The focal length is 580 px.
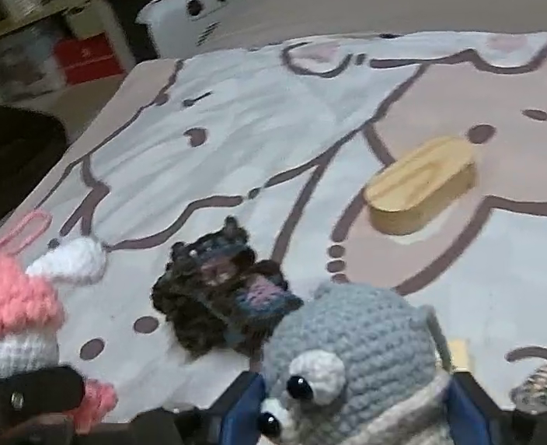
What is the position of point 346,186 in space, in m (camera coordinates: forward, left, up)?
(0.439, -0.055, 0.028)

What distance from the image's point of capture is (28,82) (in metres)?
1.747

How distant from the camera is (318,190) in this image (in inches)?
17.52

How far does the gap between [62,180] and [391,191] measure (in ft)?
1.235

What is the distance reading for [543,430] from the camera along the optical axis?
0.081 meters

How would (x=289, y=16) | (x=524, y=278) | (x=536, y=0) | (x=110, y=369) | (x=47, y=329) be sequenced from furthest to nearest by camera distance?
(x=289, y=16), (x=536, y=0), (x=110, y=369), (x=524, y=278), (x=47, y=329)

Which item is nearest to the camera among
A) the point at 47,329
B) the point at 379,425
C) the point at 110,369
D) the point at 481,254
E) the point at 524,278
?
the point at 379,425

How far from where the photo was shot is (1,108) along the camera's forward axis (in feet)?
3.913

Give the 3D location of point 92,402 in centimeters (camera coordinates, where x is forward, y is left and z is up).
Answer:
(22.5, 7.8, -7.3)

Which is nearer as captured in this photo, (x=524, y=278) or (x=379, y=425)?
(x=379, y=425)

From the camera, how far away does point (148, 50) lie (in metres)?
1.479

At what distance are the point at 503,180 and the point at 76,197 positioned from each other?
0.392 meters

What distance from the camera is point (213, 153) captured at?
0.541m

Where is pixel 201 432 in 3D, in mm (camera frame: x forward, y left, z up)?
(103, 14, -39)

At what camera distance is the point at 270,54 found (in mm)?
649

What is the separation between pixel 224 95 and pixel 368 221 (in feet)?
0.921

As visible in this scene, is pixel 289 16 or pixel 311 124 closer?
pixel 311 124

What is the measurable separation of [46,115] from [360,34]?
0.856 meters

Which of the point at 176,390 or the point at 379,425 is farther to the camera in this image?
the point at 176,390

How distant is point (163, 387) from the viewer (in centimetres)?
34.8

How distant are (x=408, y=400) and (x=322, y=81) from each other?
19.23 inches

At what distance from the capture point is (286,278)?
384mm

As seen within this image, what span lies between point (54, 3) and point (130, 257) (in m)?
1.346
